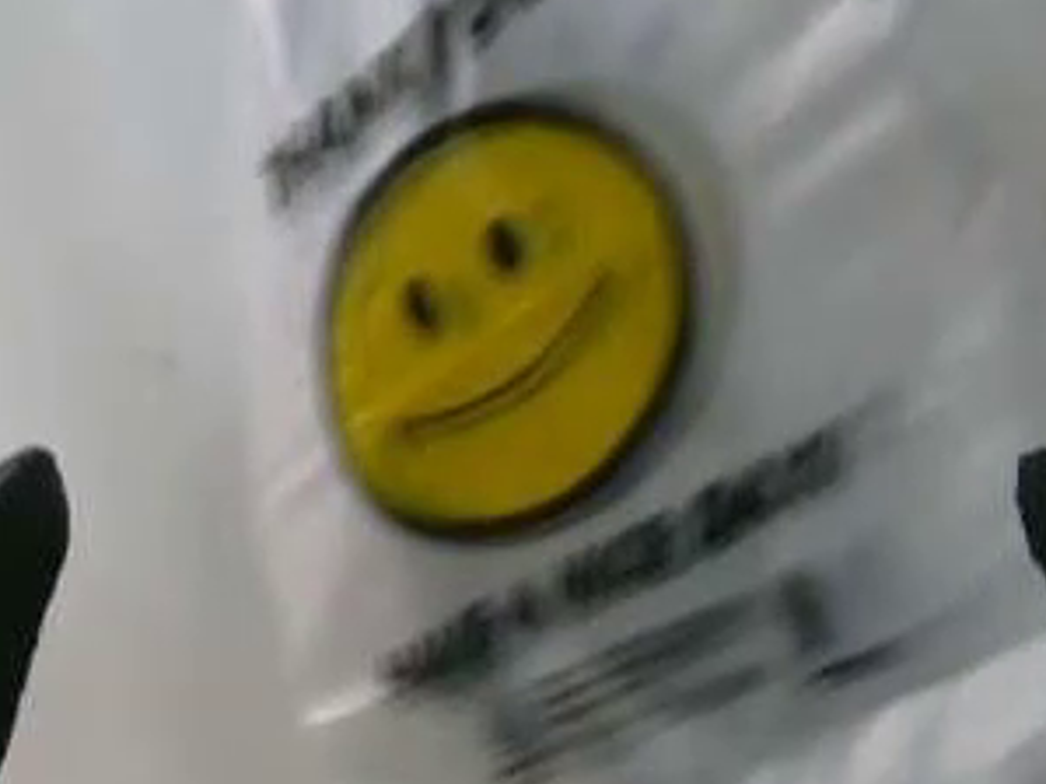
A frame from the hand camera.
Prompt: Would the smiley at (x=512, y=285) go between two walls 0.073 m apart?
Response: no

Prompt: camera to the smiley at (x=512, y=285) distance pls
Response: 15.4 in

